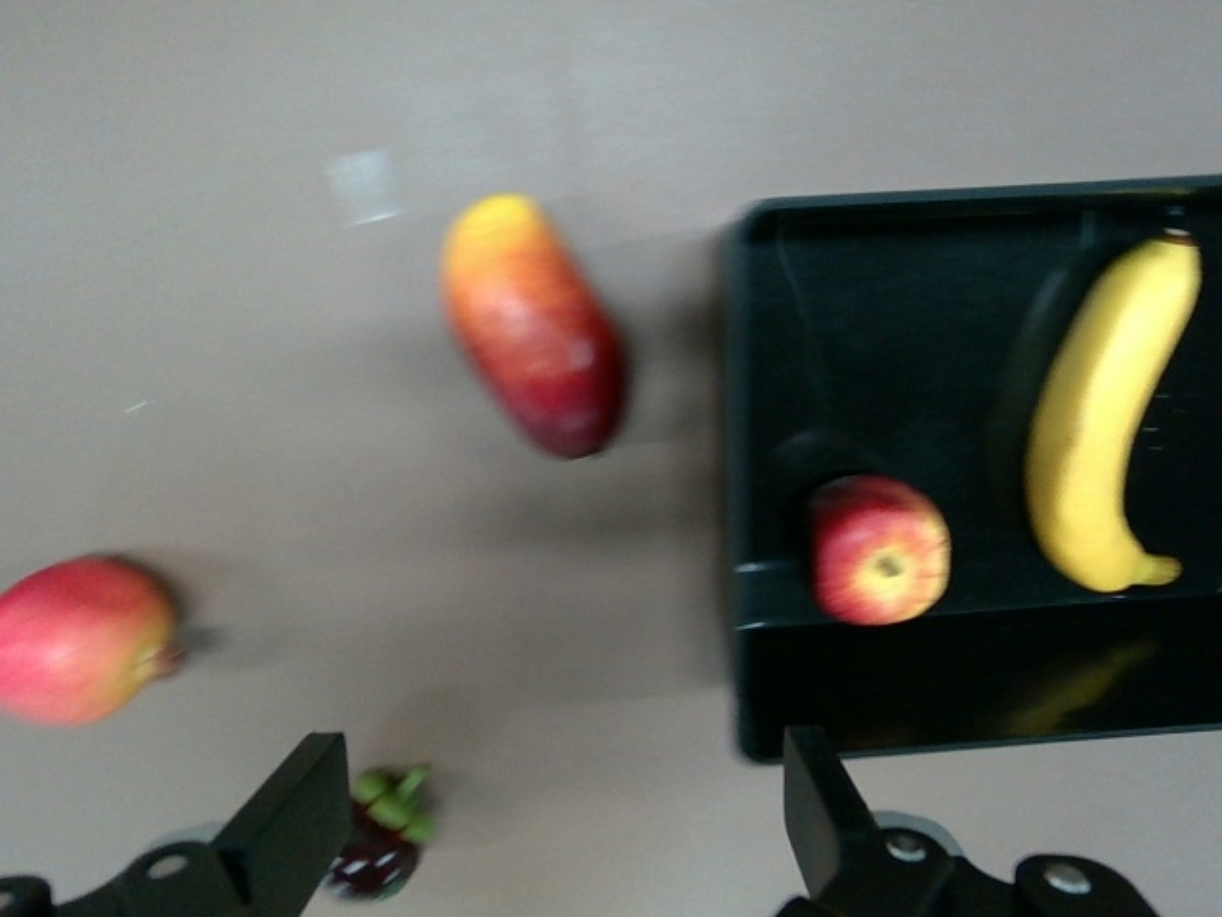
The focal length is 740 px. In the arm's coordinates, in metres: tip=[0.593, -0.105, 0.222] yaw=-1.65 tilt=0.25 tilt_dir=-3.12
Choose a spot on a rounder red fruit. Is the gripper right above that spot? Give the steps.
Rounder red fruit: pixel (81, 637)
Going straight down, the gripper lands at: (583, 441)
Offset right in the image ≈ -0.235 m
Offset up in the image ≈ -0.068 m
Image right, in the arm's axes = (cos(yaw), sin(yaw)) = (cos(-1.65), sin(-1.65)) = (-0.079, -0.997)
Image up, in the arm's axes = (-sin(yaw), cos(yaw)) = (0.997, -0.079)
Move = offset right * image right + offset up * image up = -0.235 * (-0.079, -0.997) + (-0.068) * (0.997, -0.079) = (-0.049, 0.240) m
New position = tip + move = (0.593, -0.105) + (-0.049, 0.240) = (0.544, 0.135) m
Length of the move = sqrt((-0.049)^2 + 0.240^2) = 0.245 m
Lined up (within 0.02 m)? 0.245 >= 0.02, so no
